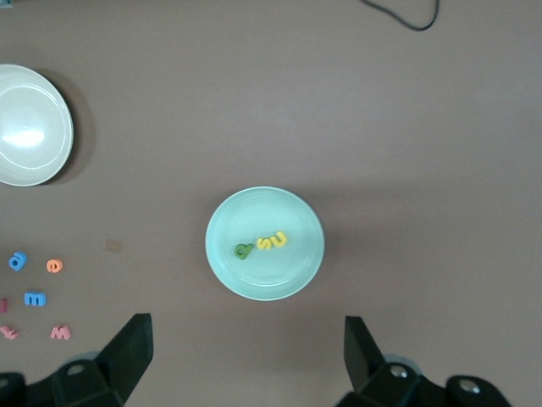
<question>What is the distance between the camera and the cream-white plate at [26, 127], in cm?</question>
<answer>Measured from the camera, the cream-white plate at [26, 127] is 56.8 centimeters away.</answer>
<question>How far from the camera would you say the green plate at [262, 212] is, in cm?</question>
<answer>From where the picture was taken, the green plate at [262, 212] is about 56.3 centimeters away.</answer>
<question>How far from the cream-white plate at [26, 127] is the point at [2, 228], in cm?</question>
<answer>The vector from the point at [2, 228] to the cream-white plate at [26, 127] has a length of 19.9 centimeters.</answer>
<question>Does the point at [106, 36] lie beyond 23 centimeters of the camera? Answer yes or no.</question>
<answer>Yes</answer>
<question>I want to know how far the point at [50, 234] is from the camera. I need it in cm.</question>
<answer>The depth of the point at [50, 234] is 60.3 centimeters.</answer>
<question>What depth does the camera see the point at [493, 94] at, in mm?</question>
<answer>The point at [493, 94] is at a depth of 512 millimeters.</answer>
